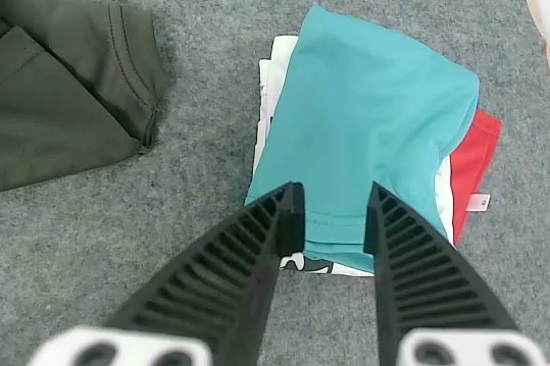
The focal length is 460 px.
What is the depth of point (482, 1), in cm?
47.8
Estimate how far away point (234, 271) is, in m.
0.095
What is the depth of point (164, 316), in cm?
8.1
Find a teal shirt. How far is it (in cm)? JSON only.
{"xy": [367, 122], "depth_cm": 31.6}
